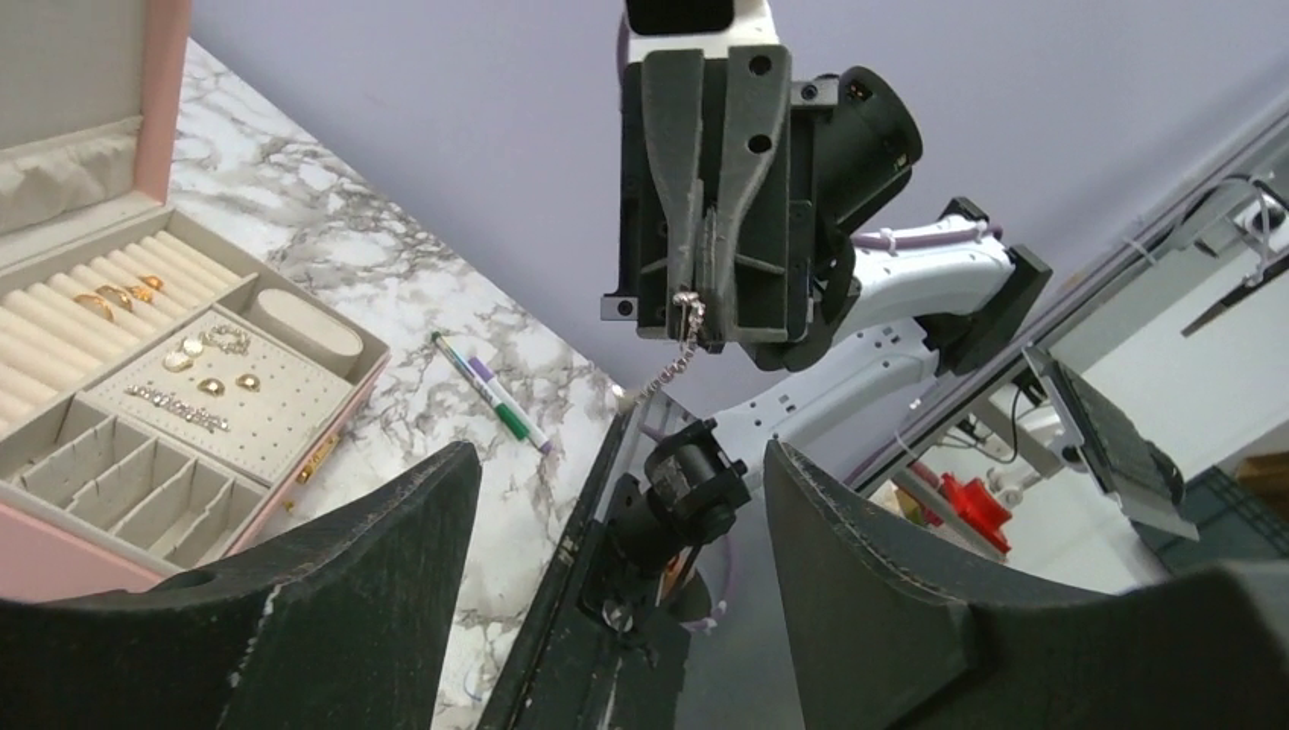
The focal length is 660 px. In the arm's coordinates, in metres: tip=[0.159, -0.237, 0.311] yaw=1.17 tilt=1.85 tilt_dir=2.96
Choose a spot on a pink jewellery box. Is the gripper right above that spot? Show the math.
Pink jewellery box: at (190, 376)
Where the gripper would land: below the picture
Offset right in the picture ≈ -0.140 m
Offset up in the picture ≈ 0.194 m
Picture right, in the arm's axes = (cos(yaw), sin(yaw)) = (cos(1.17), sin(1.17)) = (0.390, 0.921)
Picture up, in the arm's axes = (-sin(yaw), cos(yaw)) = (-0.921, 0.390)
Move = offset right * picture right + offset up * picture up = -0.140 * (0.390, 0.921) + 0.194 * (-0.921, 0.390) = (-0.233, -0.053) m
Goal = tip + move = (0.159, -0.237) + (-0.233, -0.053) = (-0.074, -0.290) m
Length of the move = sqrt((-0.233)^2 + (-0.053)^2) = 0.239 m
Lined up (within 0.02 m)? 0.239 >= 0.02, so no
